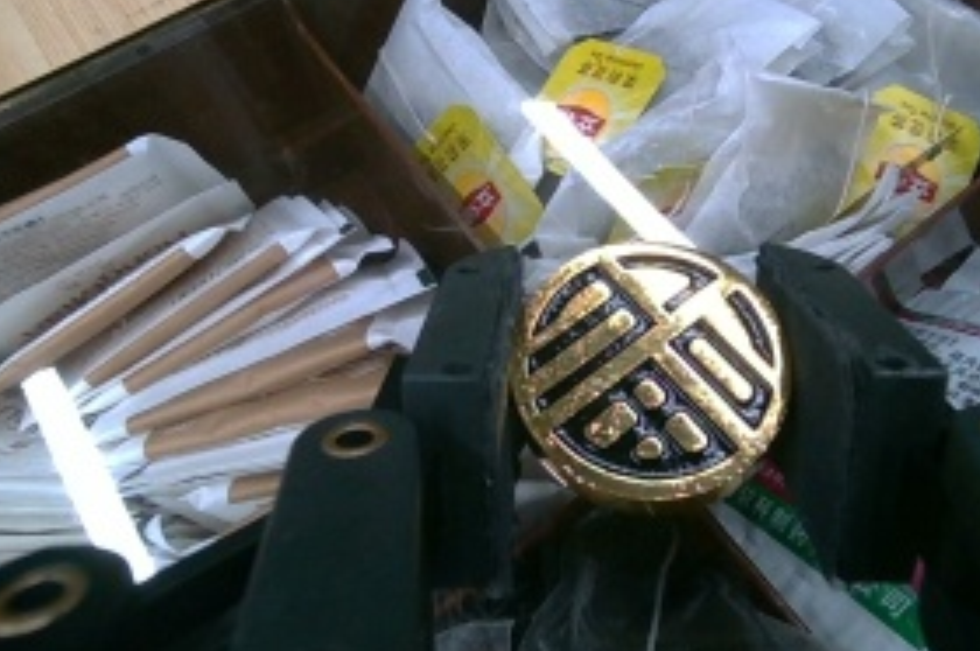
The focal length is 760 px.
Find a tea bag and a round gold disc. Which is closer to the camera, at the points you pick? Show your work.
Tea bag: at (771, 183), depth: about 14.8 cm
Round gold disc: at (649, 362), depth: about 8.6 cm
Compare the depths: 8.6 < 14.8
Closer: round gold disc
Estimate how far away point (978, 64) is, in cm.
16.3
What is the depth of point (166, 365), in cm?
14.1
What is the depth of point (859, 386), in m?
0.071
